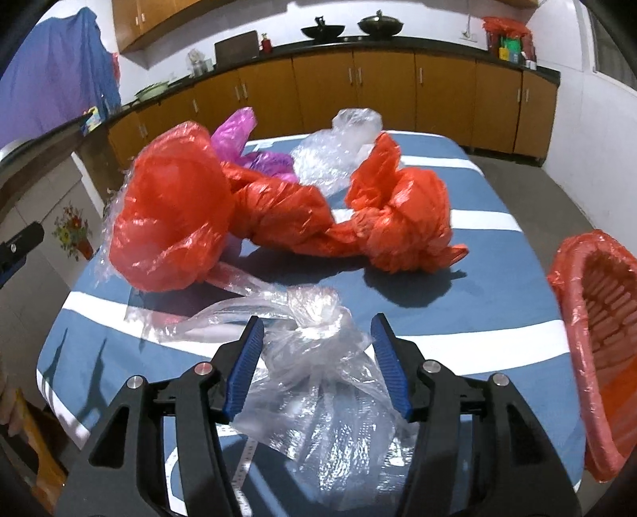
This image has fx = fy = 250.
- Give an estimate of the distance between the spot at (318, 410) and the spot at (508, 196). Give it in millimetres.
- approx. 1477 millimetres
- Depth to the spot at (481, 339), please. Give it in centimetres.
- approx. 12.2 centimetres
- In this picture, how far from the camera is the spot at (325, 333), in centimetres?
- approx. 11.3 centimetres
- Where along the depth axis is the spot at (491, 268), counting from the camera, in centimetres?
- approx. 15.8 centimetres
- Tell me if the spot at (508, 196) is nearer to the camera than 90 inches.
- yes
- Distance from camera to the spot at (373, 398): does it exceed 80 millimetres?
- yes
